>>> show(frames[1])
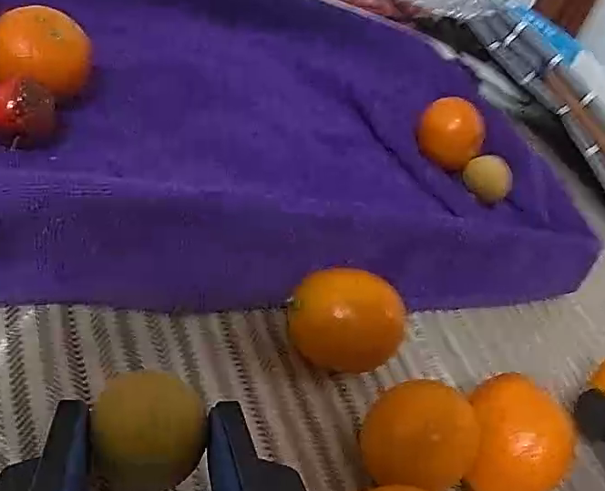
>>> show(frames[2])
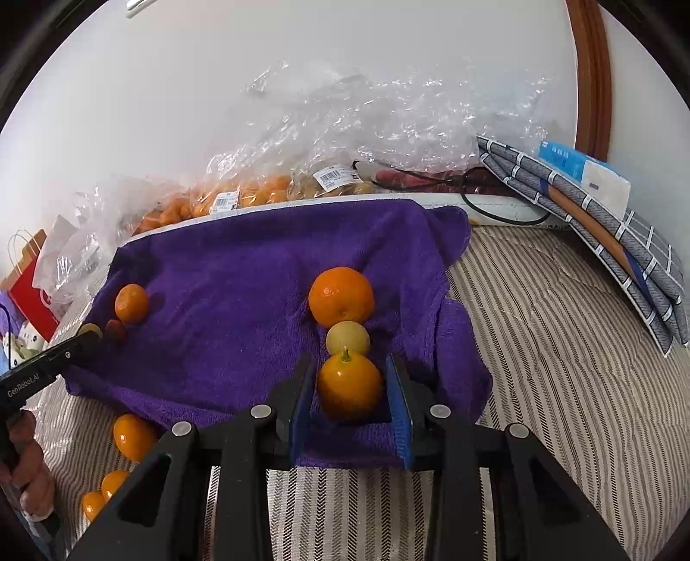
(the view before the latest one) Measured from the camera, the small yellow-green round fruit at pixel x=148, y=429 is 10.1 centimeters away.
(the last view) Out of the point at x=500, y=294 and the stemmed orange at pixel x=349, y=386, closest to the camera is the stemmed orange at pixel x=349, y=386.
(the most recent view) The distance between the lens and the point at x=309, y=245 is 24.4 centimeters.
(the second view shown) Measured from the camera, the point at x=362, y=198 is 25.2 centimeters away.
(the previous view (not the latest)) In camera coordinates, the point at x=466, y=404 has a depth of 15.1 centimeters.
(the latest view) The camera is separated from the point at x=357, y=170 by 31.8 centimeters.
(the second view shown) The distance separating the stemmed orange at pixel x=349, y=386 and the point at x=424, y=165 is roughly 24.4 centimeters.
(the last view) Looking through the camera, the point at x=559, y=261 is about 20.6 centimeters away.
